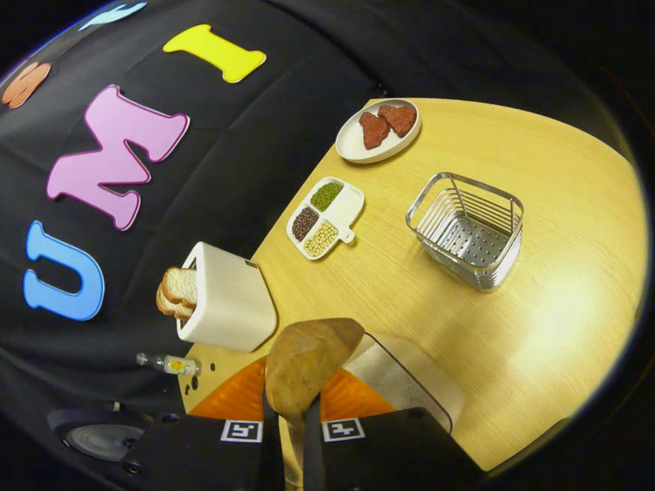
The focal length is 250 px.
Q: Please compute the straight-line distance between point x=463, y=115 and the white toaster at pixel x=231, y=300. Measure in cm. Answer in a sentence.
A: It comes to 55.4 cm.
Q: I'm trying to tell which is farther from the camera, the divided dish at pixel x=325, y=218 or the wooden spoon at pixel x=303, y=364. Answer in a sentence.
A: The divided dish lies farther out.
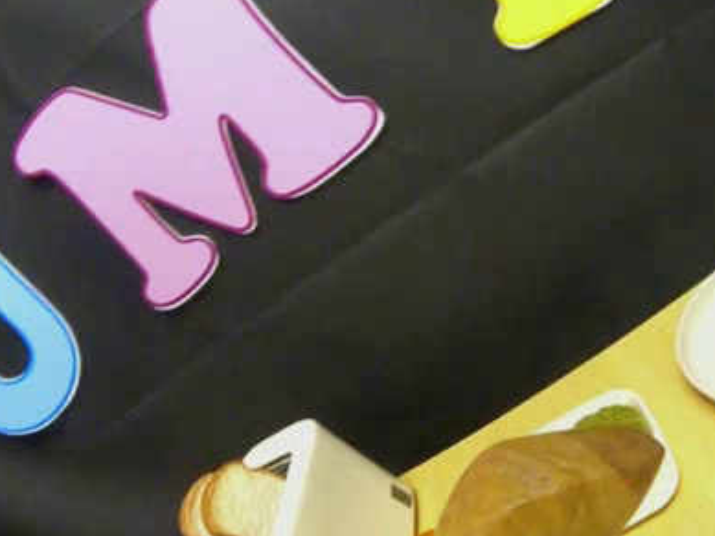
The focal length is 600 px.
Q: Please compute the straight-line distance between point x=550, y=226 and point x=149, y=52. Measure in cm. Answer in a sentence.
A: It comes to 51.3 cm.
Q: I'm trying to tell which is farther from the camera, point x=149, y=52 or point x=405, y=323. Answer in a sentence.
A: Point x=405, y=323 lies farther out.
